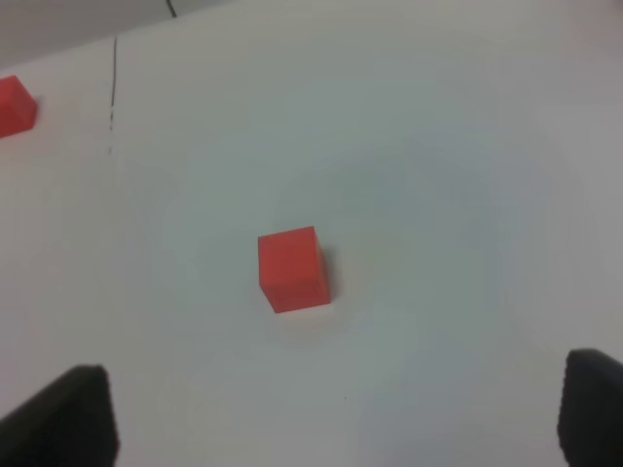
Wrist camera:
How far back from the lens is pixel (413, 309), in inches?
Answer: 15.9
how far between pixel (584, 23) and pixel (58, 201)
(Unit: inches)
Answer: 20.5
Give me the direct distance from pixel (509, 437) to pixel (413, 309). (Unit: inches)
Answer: 4.0
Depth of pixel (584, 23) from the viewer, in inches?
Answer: 22.3
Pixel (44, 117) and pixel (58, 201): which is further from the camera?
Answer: pixel (44, 117)
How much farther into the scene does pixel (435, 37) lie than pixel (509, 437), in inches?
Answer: 10.0
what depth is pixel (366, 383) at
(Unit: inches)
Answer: 14.9
